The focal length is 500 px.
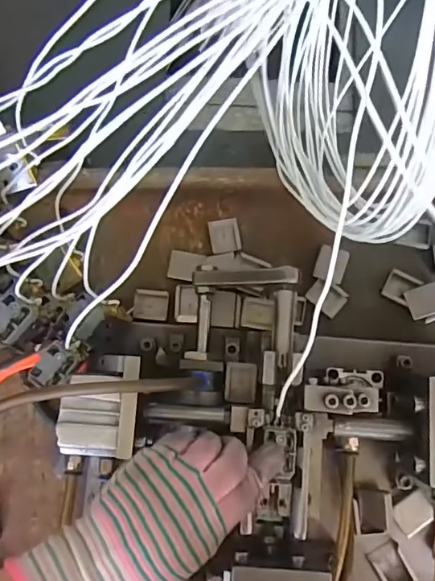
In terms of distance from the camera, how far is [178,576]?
0.294m

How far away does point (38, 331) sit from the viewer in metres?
0.380

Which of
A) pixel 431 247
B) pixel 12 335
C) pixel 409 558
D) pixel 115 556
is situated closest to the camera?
pixel 115 556

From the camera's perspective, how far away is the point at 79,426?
1.160 feet

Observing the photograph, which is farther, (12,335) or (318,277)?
(318,277)

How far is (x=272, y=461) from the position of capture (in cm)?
34.2

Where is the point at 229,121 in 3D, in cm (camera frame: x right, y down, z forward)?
(1.2, -16.8, 50.3)

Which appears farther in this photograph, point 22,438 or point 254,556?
point 22,438

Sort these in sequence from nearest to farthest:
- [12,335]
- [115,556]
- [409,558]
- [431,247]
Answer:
[115,556] → [12,335] → [409,558] → [431,247]

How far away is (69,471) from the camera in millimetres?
367

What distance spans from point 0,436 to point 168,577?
0.220 m

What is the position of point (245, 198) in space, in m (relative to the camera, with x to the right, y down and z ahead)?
(0.026, -0.086, 0.467)

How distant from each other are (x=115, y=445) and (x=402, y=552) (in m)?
0.250

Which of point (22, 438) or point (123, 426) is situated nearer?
point (123, 426)

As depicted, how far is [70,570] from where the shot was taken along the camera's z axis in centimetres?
30.2

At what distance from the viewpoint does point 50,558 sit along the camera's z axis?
0.999 ft

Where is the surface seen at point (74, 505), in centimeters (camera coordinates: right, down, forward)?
(-10.5, 15.8, 36.7)

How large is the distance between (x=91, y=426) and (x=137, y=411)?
0.116ft

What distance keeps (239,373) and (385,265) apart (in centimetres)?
16.3

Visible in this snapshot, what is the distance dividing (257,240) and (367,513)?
25.1 centimetres

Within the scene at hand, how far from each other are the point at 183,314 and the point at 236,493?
179 mm

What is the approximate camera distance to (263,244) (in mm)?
460

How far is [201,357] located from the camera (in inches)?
15.74
